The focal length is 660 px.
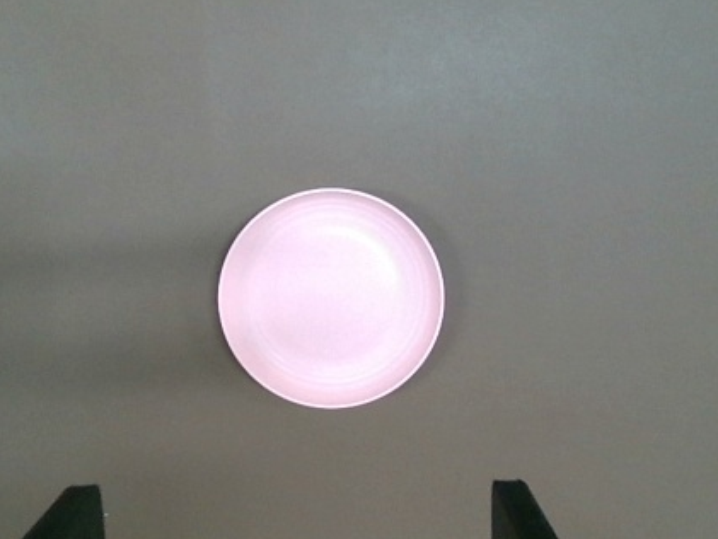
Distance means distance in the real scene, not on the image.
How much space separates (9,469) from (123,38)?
42.0 cm

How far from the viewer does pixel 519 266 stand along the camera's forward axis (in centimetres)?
59.9

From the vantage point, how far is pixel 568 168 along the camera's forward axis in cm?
58.4

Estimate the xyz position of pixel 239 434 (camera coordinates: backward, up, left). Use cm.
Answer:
(-62.4, -15.5, 11.3)

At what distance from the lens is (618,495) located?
0.641 metres

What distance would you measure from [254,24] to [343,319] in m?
0.268

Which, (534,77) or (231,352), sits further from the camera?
(231,352)

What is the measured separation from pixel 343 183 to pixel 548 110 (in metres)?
0.189

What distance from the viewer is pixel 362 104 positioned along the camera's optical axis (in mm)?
571

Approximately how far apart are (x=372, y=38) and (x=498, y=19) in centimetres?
10.9

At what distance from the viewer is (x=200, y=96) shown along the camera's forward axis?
56.7cm

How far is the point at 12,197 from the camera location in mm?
580

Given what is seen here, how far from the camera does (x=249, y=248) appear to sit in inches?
22.66

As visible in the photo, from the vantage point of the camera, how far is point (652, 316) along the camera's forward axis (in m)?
0.610

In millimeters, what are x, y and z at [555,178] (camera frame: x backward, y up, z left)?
(-586, 81, -173)

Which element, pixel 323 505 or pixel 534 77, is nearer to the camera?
pixel 534 77

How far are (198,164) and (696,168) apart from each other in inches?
17.33

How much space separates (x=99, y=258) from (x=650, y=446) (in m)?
0.542

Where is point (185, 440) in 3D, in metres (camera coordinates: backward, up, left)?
(-0.624, -0.162, 0.165)

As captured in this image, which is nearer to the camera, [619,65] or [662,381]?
[619,65]

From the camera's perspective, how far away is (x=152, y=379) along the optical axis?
612 millimetres
